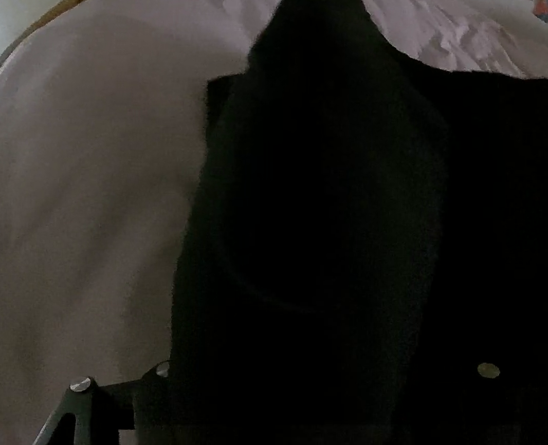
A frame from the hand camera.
If I'm looking through this camera, how far away is pixel [109, 69]? I need it in centimetres. Just the number.
Answer:
21.0
What distance is pixel [124, 161] from the camera at? I need it in centimetres. Just the number.
Answer:
17.6
Determine whether pixel [525, 45] or pixel [111, 72] is closer to the camera.
Answer:
pixel [111, 72]
Could you figure out which of pixel [396, 21] and pixel [145, 55] is farther away?
Answer:
pixel [396, 21]
